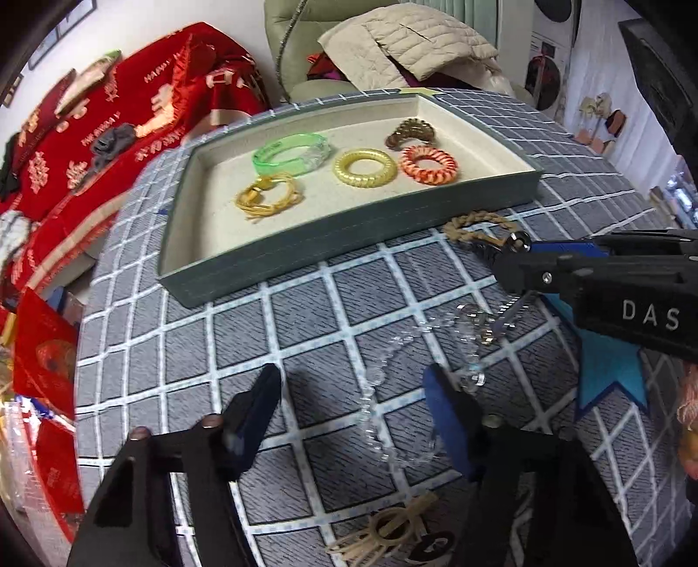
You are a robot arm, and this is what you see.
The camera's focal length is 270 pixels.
How far away does point (x=197, y=425) sit from the point where this was shot? No need to be exact. 7cm
How far away does point (x=477, y=216) sit from the point where this was shot? No need to be exact. 17cm
How far away does point (x=176, y=351) sit from the point where this was shot? No need to be exact. 14cm
How far away does point (x=418, y=215) sit from the point where this was shot? No need to be exact. 16cm
How far away does point (x=129, y=340) sit from the point where this was shot? No need to be exact. 15cm
